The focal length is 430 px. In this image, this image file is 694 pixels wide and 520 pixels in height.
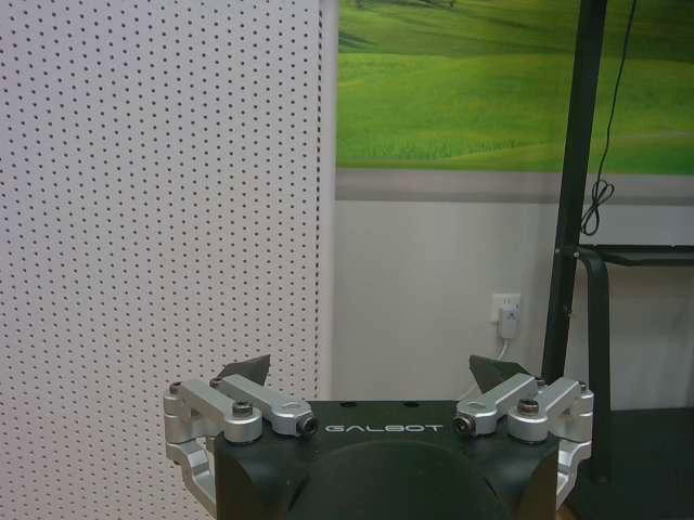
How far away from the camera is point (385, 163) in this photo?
1.14m

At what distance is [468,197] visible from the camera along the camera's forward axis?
117.1 cm

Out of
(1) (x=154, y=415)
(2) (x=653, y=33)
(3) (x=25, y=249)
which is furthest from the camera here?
(2) (x=653, y=33)

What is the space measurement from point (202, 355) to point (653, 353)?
4.357 feet

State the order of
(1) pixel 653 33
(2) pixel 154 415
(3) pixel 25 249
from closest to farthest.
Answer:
(3) pixel 25 249
(2) pixel 154 415
(1) pixel 653 33

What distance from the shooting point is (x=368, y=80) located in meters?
1.10

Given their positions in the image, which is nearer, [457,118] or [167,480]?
[167,480]

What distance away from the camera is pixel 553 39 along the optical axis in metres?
1.11

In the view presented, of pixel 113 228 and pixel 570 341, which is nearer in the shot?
pixel 113 228

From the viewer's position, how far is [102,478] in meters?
0.67

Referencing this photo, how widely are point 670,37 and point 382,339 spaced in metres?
1.12

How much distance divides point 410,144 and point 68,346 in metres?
0.89

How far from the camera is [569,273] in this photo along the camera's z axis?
108.0cm

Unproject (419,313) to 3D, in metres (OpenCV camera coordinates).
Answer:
(0.202, 0.133, 1.220)

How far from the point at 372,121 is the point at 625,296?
898mm

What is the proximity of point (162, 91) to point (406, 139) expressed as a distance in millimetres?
694

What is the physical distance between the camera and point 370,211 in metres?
1.16

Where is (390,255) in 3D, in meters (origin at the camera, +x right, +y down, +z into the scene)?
(0.118, -0.033, 1.184)

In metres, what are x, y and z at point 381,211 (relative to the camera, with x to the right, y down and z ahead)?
(0.089, -0.150, 1.161)

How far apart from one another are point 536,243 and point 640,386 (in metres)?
0.58

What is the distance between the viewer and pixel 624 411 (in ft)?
4.17

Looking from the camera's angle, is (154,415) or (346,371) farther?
(346,371)

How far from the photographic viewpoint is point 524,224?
47.09 inches
